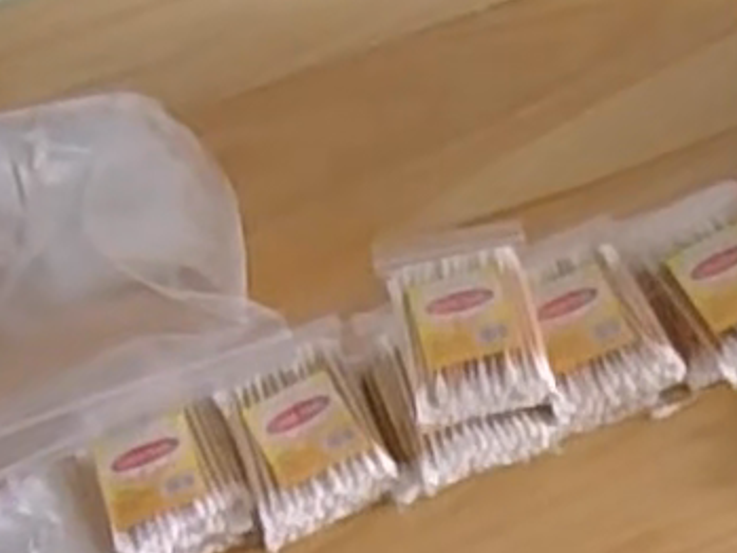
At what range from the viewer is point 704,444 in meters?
0.59

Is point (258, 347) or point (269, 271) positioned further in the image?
point (269, 271)

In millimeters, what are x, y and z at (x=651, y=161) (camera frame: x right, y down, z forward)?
(139, -57, 688)

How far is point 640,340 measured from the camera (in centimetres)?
58.5

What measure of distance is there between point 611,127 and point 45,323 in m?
0.30

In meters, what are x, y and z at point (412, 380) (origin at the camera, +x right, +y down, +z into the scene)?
(0.018, 0.043, 0.587)

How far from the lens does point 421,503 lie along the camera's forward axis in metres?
0.61

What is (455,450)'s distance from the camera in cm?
57.6

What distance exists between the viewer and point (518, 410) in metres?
0.58

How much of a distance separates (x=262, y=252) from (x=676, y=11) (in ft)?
0.85

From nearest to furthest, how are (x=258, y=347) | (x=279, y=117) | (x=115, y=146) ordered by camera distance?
(x=258, y=347) → (x=115, y=146) → (x=279, y=117)

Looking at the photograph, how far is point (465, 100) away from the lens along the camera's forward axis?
74.4 cm

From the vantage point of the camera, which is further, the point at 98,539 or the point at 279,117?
the point at 279,117

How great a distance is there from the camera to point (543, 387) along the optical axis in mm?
573

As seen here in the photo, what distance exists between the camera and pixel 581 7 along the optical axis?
765mm

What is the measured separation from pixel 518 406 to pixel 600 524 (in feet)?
0.21

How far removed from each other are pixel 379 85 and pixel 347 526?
10.05 inches

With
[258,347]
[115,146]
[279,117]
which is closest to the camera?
[258,347]

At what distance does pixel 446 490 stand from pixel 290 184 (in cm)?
19.2

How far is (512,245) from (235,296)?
127 millimetres

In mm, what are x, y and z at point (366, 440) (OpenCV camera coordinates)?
(-1, 67, 583)

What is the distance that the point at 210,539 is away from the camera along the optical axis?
0.59 m

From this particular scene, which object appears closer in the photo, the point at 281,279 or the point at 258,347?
the point at 258,347
